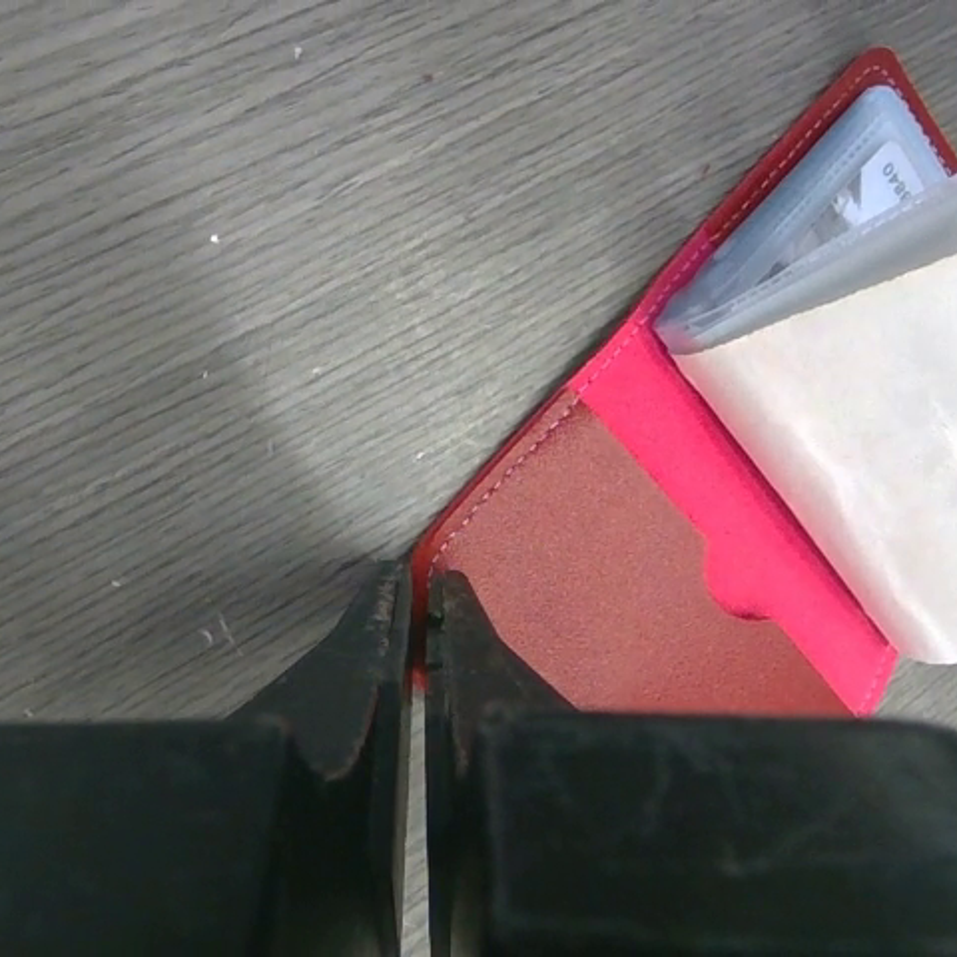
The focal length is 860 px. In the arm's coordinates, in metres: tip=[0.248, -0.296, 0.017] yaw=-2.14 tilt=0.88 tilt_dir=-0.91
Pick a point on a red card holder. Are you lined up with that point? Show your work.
Red card holder: at (660, 589)
Going straight down, the gripper lands at: (407, 583)
Gap right in the picture ≈ 0.053 m
Gap up in the picture ≈ -0.004 m
Picture right, in the arm's axes = (cos(yaw), sin(yaw)) = (cos(-2.14), sin(-2.14)) = (-0.539, -0.842)
Picture up, in the arm's axes = (-sin(yaw), cos(yaw)) = (0.842, -0.539)
Move = gap right · picture right + gap up · picture up = 0.053 · (-0.539, -0.842) + (-0.004) · (0.842, -0.539) = (-0.032, -0.042) m
New position = tip + move = (0.248, -0.296) + (-0.032, -0.042) = (0.216, -0.338) m
Distance to move = √((-0.032)² + (-0.042)²) = 0.053 m
Lined up (within 0.02 m)? 0.053 ≥ 0.02, so no
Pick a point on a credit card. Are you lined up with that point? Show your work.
Credit card: at (872, 164)
Going straight down, the gripper lands at: (407, 583)
Gap right in the picture ≈ 0.094 m
Gap up in the picture ≈ 0.080 m
Picture right, in the arm's axes = (cos(yaw), sin(yaw)) = (cos(-2.14), sin(-2.14)) = (-0.539, -0.842)
Picture up, in the arm's axes = (-sin(yaw), cos(yaw)) = (0.842, -0.539)
Move = gap right · picture right + gap up · picture up = 0.094 · (-0.539, -0.842) + 0.080 · (0.842, -0.539) = (0.017, -0.122) m
New position = tip + move = (0.248, -0.296) + (0.017, -0.122) = (0.265, -0.418) m
Distance to move = √(0.017² + (-0.122)²) = 0.123 m
Lined up (within 0.02 m)? 0.123 ≥ 0.02, so no
